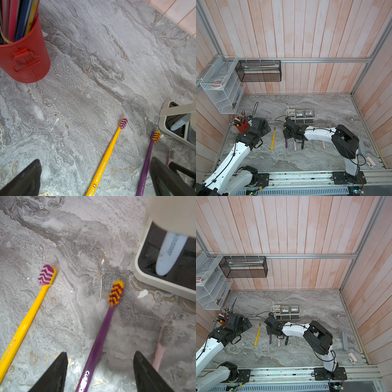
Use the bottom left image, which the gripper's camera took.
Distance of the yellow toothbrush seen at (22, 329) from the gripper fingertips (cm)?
11.4

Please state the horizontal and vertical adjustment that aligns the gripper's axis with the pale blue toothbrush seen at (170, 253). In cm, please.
right by 5.8 / up by 7.5

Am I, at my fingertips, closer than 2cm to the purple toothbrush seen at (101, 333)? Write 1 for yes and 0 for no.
0

